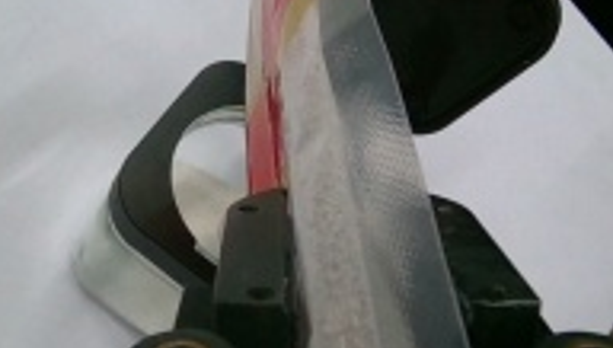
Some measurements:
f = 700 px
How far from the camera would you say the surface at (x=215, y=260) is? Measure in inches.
About 7.9 in
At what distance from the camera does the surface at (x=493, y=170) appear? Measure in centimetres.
About 38.6 cm
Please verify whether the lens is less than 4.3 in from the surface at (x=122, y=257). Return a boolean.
False
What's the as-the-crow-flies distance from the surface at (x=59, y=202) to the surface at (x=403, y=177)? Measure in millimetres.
About 209 mm
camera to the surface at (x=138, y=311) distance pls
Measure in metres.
About 0.248 m
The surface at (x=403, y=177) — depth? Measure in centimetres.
About 9.4 cm
